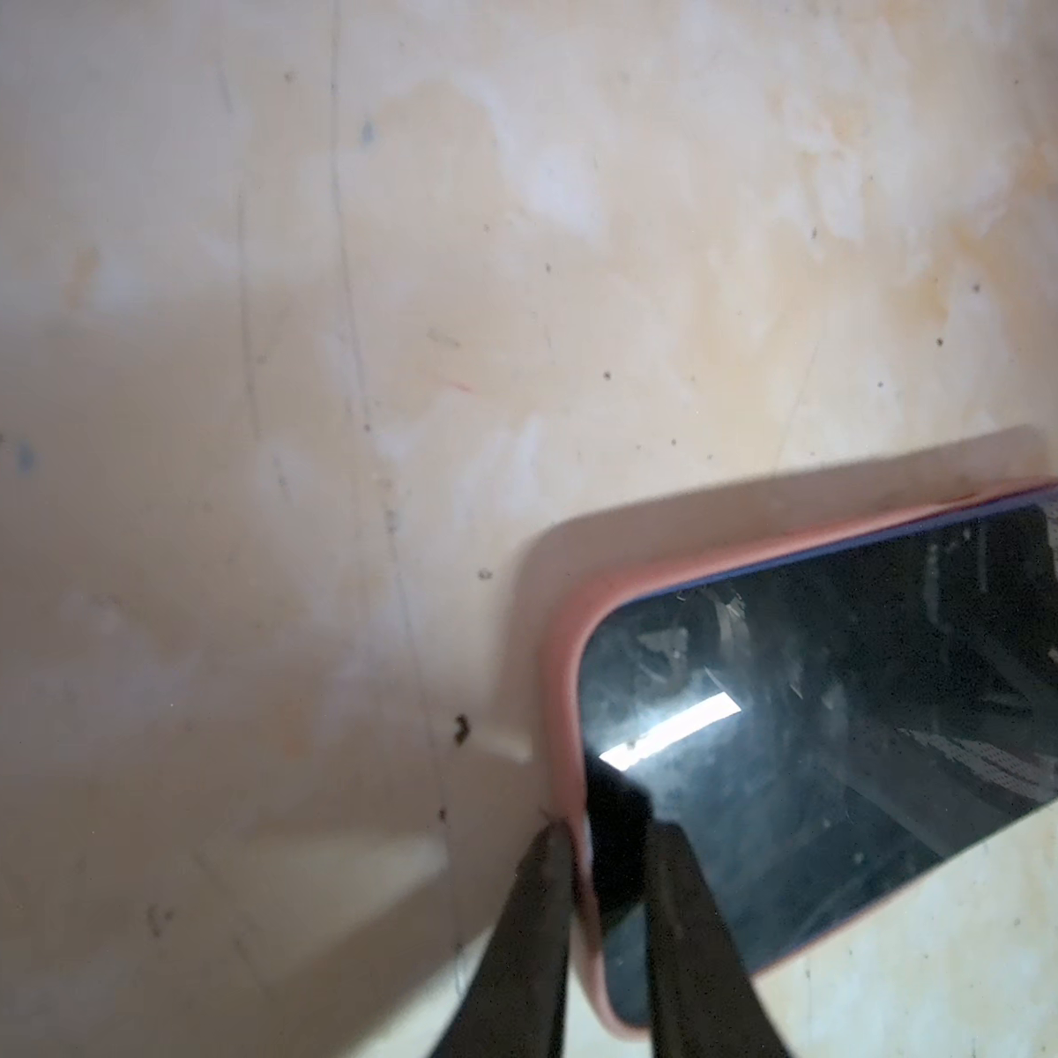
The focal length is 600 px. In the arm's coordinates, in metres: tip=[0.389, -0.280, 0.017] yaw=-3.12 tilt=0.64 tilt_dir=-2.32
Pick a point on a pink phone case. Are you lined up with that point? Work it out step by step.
Pink phone case: at (565, 659)
Spot straight below the gripper: (603, 867)
Error right in the image ≈ -0.007 m
Error up in the image ≈ 0.032 m
Image right, in the arm's axes = (cos(yaw), sin(yaw)) = (cos(-3.12), sin(-3.12)) = (-1.000, -0.022)
Image up, in the arm's axes = (-sin(yaw), cos(yaw)) = (0.022, -1.000)
Move = error right × image right + error up × image up = -0.007 × (-1.000, -0.022) + 0.032 × (0.022, -1.000) = (0.008, -0.032) m
New position = tip + move = (0.389, -0.280) + (0.008, -0.032) = (0.397, -0.312) m
Distance to move = √(0.008² + (-0.032)²) = 0.033 m
Lined up (within 0.02 m)? 0.033 ≥ 0.02, so no
